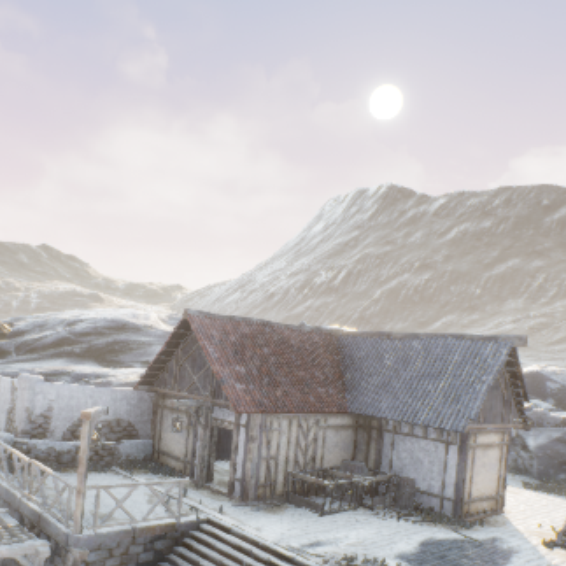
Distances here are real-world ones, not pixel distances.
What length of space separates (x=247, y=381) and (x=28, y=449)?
8132 mm

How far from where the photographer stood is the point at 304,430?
18.7 metres

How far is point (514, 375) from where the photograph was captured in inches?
790

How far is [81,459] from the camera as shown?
491 inches

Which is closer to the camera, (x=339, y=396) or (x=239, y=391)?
(x=239, y=391)

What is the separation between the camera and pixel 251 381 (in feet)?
59.5

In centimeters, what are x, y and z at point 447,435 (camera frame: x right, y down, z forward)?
(523, 511, 1850)

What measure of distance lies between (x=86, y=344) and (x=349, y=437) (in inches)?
770

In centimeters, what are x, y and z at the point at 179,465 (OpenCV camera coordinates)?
(-381, 678, 1947)

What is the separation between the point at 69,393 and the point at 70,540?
26.7 ft

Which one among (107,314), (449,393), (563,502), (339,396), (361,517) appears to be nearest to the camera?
(361,517)

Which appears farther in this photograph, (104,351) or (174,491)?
(104,351)

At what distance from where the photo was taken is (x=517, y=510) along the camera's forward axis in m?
20.5

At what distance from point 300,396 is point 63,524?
894cm

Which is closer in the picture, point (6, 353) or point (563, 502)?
point (563, 502)

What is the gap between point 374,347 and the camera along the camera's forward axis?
73.7 ft

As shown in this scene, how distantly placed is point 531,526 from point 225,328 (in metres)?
11.9

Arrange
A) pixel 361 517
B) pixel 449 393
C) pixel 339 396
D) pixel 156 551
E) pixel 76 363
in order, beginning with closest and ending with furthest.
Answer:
pixel 156 551, pixel 361 517, pixel 449 393, pixel 339 396, pixel 76 363

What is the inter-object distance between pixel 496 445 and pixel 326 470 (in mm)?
5818

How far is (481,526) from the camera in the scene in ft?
57.9

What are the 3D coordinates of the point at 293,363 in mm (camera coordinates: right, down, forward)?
(294, 3123, 20535)

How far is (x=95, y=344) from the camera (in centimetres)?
3342

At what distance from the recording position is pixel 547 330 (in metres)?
81.8
